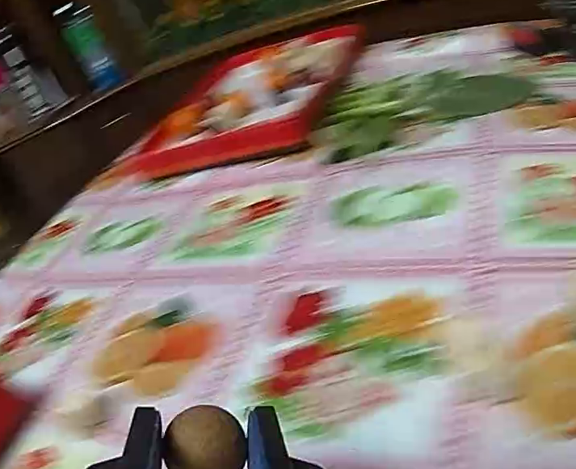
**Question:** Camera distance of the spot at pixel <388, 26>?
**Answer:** 45.5 inches.

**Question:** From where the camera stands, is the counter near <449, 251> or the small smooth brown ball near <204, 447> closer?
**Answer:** The small smooth brown ball.

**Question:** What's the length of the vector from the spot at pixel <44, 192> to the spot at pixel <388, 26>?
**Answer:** 49.9 inches.

